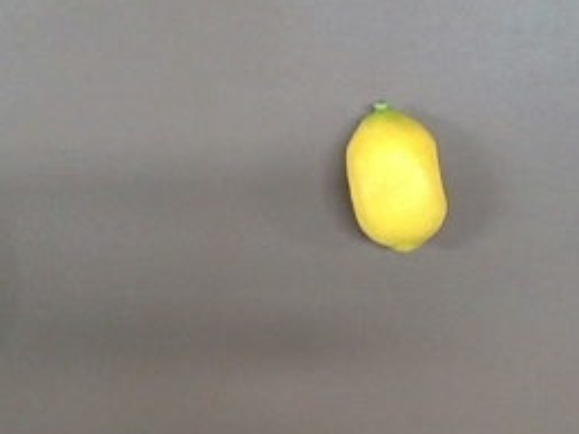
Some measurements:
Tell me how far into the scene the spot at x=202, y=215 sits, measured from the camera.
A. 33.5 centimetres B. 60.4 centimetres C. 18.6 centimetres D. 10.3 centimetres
B

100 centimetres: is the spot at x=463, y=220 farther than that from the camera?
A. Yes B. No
B

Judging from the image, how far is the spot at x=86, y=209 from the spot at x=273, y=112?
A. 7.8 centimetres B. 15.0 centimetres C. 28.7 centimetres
B

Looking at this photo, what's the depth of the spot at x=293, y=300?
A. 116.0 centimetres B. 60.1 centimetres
B

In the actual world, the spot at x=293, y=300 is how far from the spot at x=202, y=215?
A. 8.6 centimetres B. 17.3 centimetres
A

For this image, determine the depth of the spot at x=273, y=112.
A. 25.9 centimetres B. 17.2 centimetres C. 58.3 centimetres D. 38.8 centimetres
C

